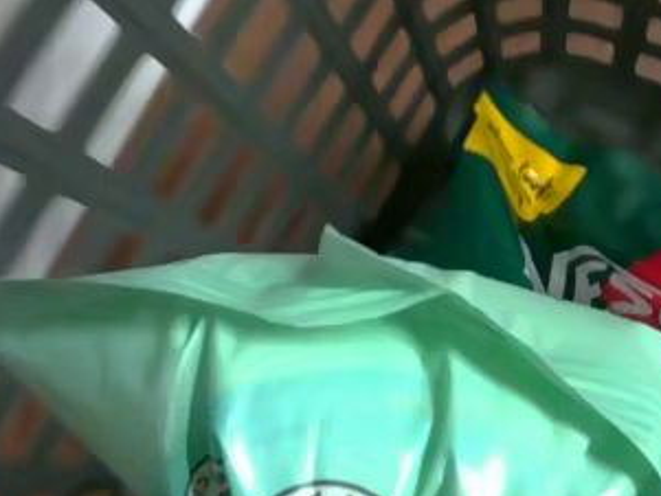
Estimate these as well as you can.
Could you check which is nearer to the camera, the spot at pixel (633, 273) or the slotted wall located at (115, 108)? the slotted wall located at (115, 108)
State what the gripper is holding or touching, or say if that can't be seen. Can't be seen; no gripper is clearly visible
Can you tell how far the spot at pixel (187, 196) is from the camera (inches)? 8 in
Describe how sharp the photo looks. Soft and somewhat blurry
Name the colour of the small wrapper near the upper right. Yellow
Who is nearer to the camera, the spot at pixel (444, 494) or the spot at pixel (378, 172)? the spot at pixel (444, 494)
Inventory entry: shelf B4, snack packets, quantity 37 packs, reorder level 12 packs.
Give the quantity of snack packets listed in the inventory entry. The entry lists a quantity of 37 packs.
